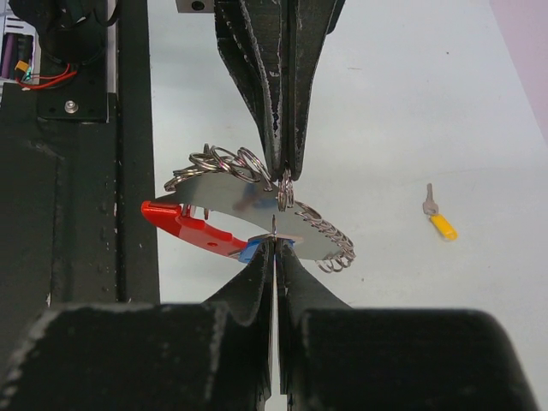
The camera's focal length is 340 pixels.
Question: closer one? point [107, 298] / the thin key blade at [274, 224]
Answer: thin key blade at [274, 224]

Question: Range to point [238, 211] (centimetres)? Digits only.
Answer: 16.8

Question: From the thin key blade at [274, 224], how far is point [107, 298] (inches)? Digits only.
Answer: 10.0

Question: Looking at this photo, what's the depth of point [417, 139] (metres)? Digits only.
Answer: 0.532

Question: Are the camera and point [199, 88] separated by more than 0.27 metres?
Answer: Yes

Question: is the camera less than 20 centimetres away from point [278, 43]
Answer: Yes

